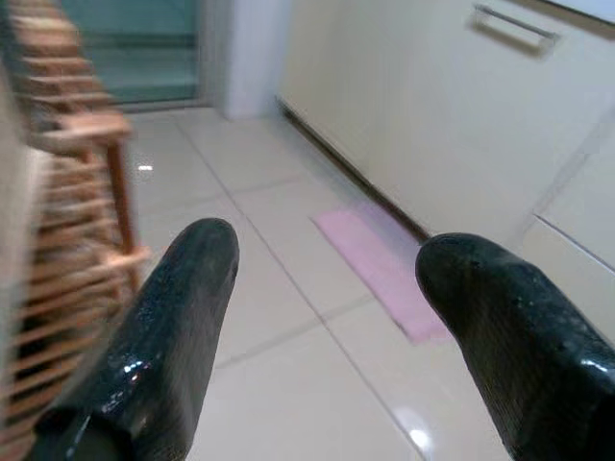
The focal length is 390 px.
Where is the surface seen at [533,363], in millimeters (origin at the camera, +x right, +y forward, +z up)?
(37, 63, -23)

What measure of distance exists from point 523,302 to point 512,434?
2.5cm

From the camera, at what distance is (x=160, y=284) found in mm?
68

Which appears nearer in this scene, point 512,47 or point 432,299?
point 432,299

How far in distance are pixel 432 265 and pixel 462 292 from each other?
12mm

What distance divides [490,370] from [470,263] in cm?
2.1

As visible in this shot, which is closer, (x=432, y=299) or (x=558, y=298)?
(x=558, y=298)

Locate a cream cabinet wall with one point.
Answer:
[431,106]

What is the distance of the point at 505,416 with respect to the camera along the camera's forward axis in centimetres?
7.1

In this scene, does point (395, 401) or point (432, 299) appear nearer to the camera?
point (432, 299)

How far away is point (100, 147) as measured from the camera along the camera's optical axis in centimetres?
38.0

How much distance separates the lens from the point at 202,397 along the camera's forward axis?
7.4 cm

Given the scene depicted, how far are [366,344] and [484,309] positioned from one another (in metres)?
0.871

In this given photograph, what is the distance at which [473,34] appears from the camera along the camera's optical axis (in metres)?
0.858

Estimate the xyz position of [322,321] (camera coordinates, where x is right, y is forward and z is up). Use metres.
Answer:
(0.035, 0.923, -0.230)

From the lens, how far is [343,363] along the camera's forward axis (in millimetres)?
861

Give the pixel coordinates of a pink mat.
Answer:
(384,270)

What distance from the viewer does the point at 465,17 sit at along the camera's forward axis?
2.829ft

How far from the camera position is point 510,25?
793 mm
